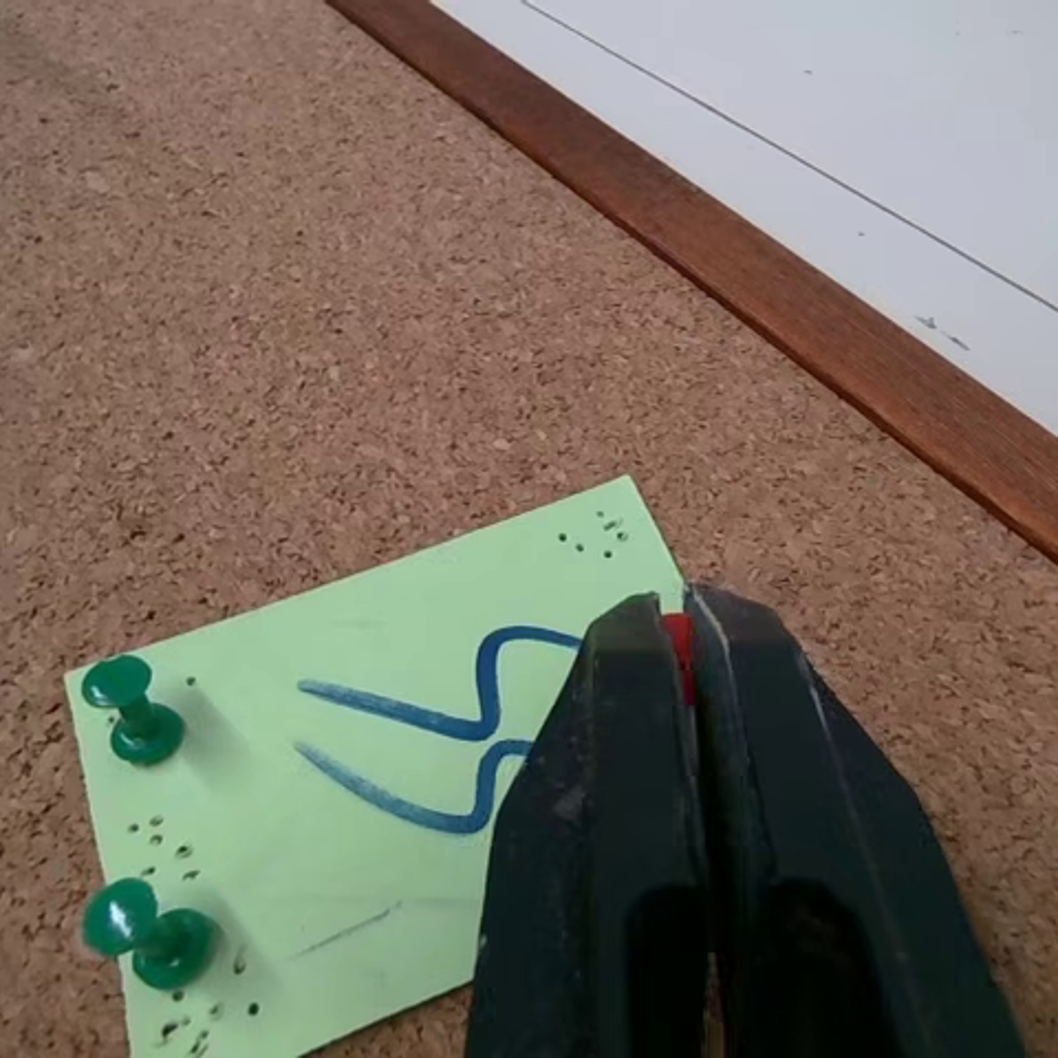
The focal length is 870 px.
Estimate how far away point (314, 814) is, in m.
0.098
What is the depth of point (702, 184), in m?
0.189
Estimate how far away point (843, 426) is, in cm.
13.4
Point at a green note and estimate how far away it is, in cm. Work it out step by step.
Position in the image: (340, 838)
Opposite edges: (324, 587), (464, 984)
Size in pixels = sqrt((464 - 324)**2 + (984 - 587)**2) = 421 px
Actual size ~ 5.1 cm
Depth = focal length * actual size / size in pixels = 870 * 5.1 / 421 = 10.5 cm
